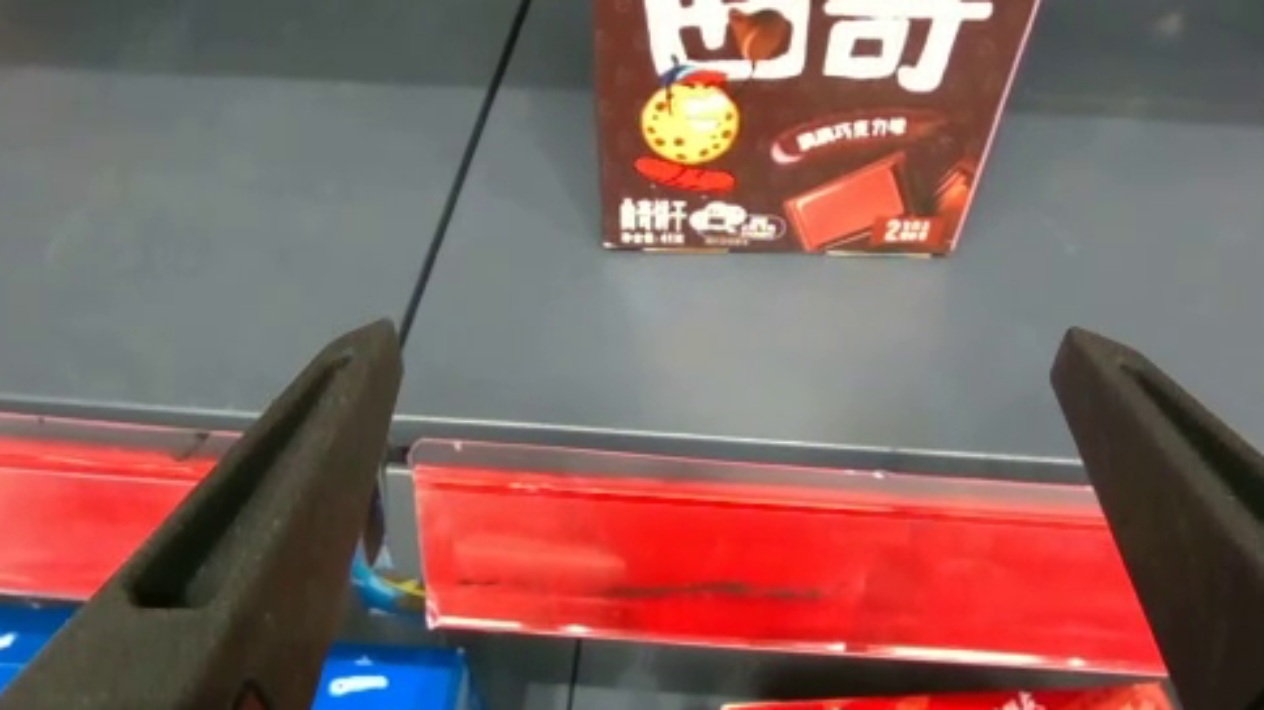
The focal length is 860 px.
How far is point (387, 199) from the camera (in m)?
0.23
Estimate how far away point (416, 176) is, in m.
0.24
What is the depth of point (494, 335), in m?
0.20
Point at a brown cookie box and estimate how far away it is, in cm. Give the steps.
Position in the image: (800, 100)
Opposite edges: (596, 82), (1009, 82)
Apparent span = 1009 - 596 = 413 px
Actual span ≈ 8.7 cm
Distance from the camera = focal length · actual span / apparent span = 860 · 8.7 / 413 = 18.1 cm
